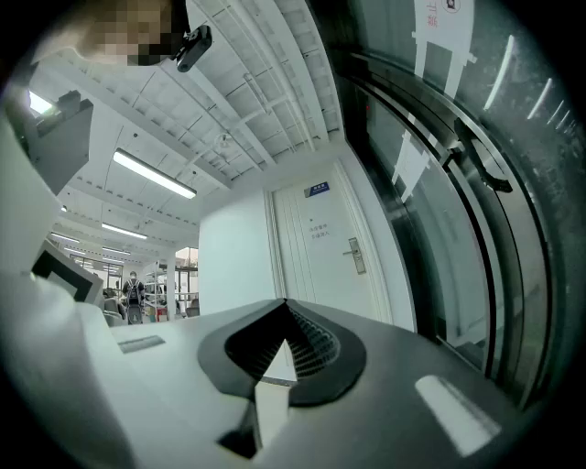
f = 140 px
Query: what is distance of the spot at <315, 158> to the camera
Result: 1.65 m
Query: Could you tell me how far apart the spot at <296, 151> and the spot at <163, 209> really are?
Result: 3.21 m
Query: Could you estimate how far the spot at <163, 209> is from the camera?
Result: 2.53 m
